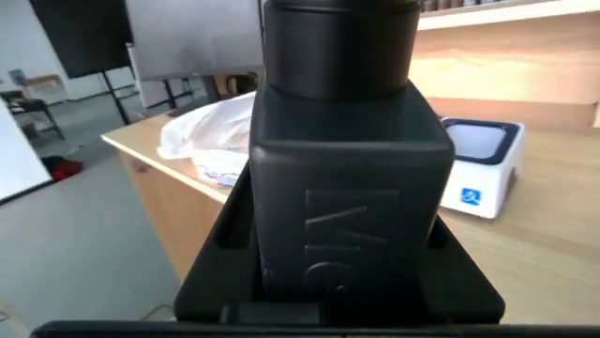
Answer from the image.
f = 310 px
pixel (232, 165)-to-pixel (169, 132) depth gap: 118 mm.
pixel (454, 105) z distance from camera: 637 mm.
